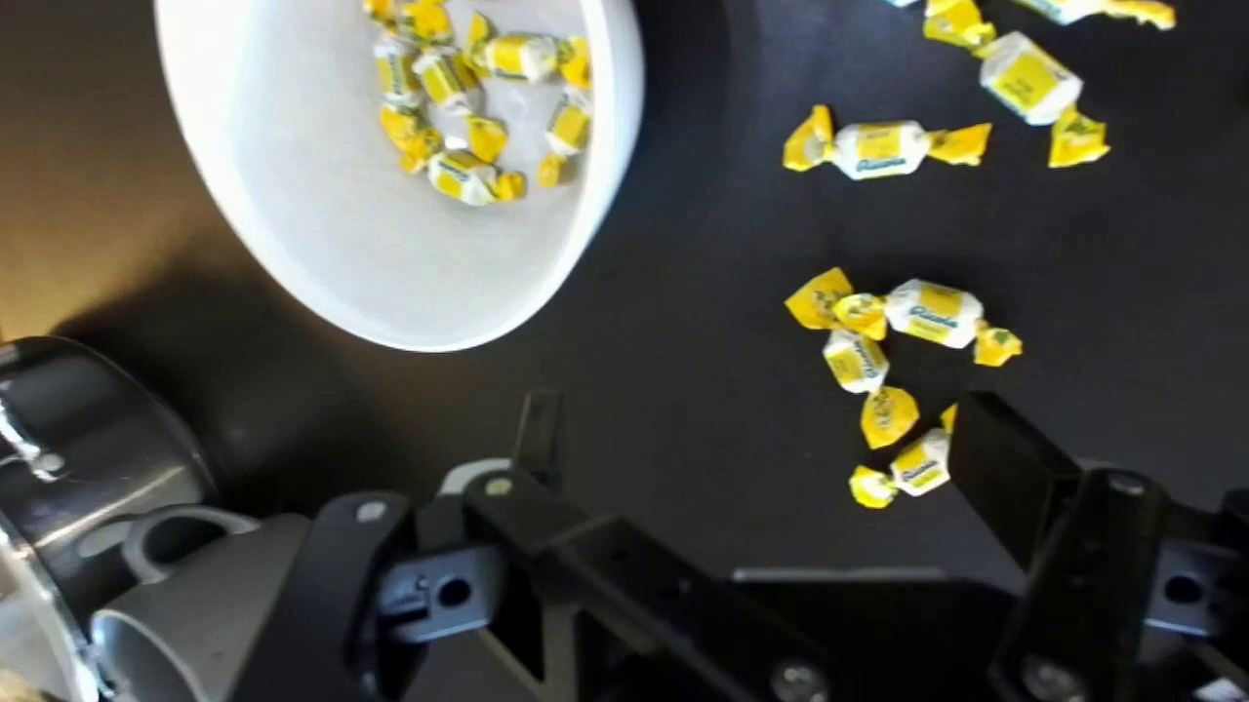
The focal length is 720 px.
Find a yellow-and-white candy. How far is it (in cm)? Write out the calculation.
Location: (934, 313)
Edge pixels: (886, 297), (976, 325)
Span in the image = √((976 - 886)² + (325 - 297)²) = 94 px
Real span ≈ 2.8 cm
Depth = focal length · real span / span in the image = 720 · 2.8 / 94 = 21.4 cm
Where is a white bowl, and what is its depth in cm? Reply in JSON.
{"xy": [426, 271], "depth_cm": 25.5}
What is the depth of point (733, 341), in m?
0.273
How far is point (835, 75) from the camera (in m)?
0.220
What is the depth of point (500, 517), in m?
0.107
